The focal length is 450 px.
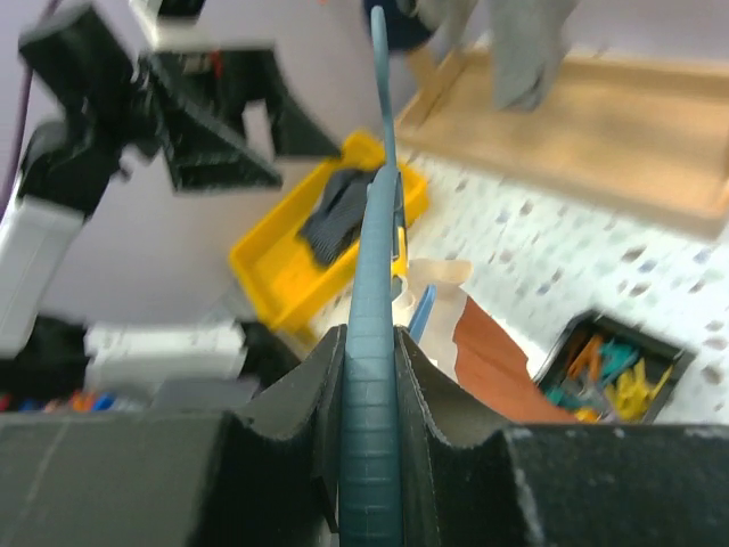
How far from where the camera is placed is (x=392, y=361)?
4.67 inches

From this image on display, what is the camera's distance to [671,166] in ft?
2.048

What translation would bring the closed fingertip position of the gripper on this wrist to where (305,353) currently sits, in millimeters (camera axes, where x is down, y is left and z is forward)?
(111, 117, 636)

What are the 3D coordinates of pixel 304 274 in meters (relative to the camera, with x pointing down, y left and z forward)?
(-0.012, 0.133, 0.872)

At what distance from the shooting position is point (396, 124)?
87.6 cm

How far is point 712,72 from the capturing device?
61.5cm

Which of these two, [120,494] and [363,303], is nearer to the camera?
[120,494]

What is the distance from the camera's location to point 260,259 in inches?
37.40

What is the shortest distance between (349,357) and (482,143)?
2.519 ft

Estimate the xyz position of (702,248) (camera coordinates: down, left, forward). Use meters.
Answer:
(-0.040, -0.418, 0.563)

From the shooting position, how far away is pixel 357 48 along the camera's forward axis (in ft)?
2.919

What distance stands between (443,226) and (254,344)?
1.209 ft

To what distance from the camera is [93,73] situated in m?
0.345

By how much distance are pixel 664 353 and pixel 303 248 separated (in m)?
0.639

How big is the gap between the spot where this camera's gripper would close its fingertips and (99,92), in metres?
0.346

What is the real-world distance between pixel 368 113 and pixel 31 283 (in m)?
0.735

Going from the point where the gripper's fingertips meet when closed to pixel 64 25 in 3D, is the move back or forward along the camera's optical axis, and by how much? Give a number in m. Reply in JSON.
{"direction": "forward", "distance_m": 0.171}

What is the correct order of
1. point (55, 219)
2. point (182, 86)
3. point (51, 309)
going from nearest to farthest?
point (182, 86) → point (55, 219) → point (51, 309)

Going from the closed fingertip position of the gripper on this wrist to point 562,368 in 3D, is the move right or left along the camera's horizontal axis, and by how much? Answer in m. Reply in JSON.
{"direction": "right", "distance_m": 0.230}

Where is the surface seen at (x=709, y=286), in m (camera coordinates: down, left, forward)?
(0.008, -0.410, 0.540)

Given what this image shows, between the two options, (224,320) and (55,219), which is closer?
(55,219)

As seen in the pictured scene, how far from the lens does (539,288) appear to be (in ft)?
2.098

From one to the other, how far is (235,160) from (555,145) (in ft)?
1.937

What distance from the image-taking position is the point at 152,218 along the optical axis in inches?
31.05

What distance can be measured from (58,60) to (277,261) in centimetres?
60.7

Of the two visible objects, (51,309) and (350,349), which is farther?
(51,309)

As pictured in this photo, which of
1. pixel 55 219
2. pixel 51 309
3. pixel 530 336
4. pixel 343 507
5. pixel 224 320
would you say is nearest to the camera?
pixel 343 507
